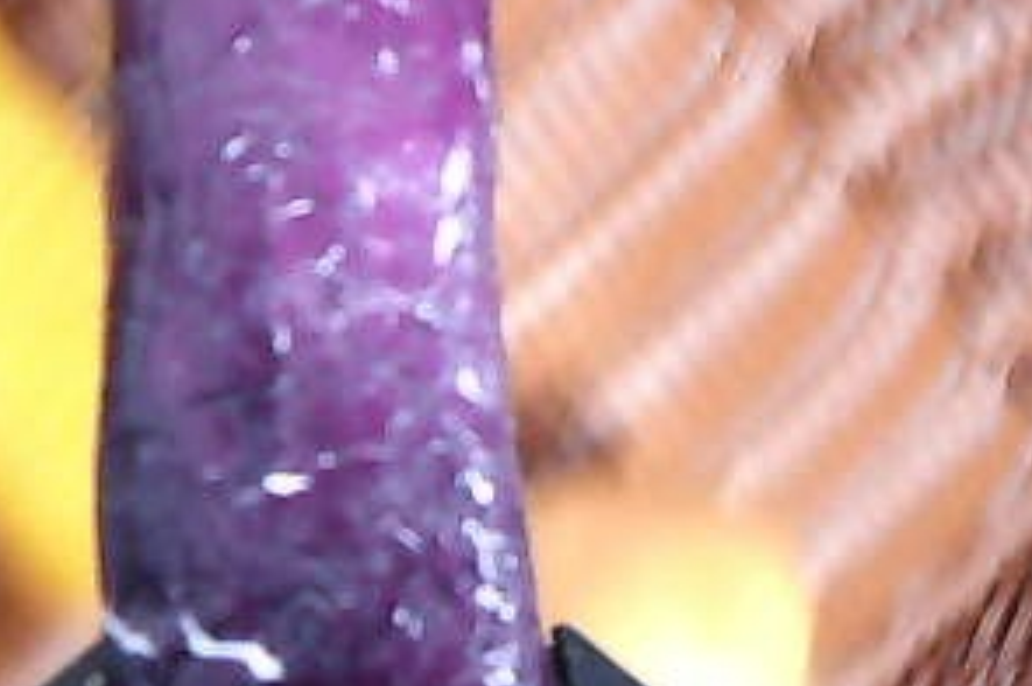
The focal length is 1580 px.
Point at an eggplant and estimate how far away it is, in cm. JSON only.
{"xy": [316, 400], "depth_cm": 10.2}
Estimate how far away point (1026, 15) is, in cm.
25.5
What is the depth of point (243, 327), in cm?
10.3
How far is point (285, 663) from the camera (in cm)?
10.0
